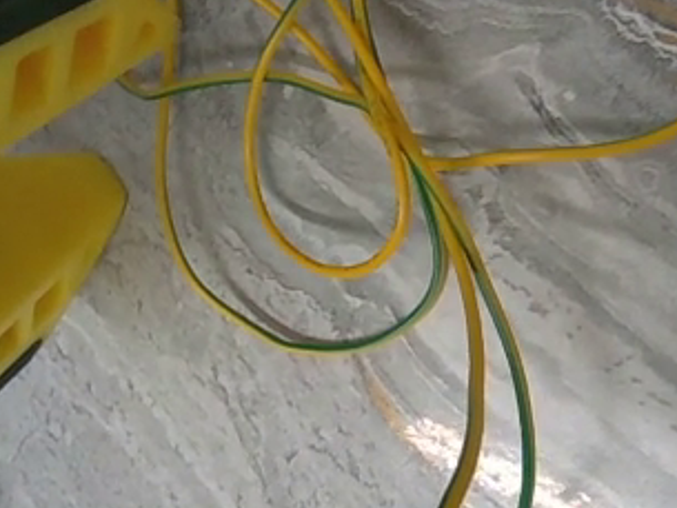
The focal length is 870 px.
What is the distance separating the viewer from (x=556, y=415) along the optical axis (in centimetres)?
13.1

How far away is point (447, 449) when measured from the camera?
143 mm

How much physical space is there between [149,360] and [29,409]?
0.046 meters

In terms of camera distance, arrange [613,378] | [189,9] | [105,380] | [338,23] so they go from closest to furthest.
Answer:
1. [613,378]
2. [338,23]
3. [189,9]
4. [105,380]

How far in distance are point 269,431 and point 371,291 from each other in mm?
37

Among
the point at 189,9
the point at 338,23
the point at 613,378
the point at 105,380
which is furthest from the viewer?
the point at 105,380

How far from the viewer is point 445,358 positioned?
142 mm

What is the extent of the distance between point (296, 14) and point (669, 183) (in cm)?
7.1

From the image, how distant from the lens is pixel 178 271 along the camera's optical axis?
0.582ft

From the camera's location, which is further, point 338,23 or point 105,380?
point 105,380

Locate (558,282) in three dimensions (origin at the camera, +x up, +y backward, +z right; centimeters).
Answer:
(-0.4, -12.9, 3.3)

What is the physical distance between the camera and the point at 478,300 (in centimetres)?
13.7

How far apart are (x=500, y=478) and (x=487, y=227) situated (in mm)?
41

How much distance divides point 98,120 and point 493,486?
112mm

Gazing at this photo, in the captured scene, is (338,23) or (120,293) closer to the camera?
(338,23)

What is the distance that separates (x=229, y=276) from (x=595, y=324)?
0.073 metres

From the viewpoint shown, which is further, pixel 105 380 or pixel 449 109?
pixel 105 380

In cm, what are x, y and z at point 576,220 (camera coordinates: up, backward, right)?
(0.5, -12.7, 3.5)

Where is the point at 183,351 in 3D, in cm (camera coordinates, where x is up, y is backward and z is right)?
(-2.0, -17.9, -3.1)

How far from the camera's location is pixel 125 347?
189 millimetres

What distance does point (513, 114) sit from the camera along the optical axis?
0.433 feet

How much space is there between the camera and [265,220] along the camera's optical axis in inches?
6.32

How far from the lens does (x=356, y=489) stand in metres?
0.155
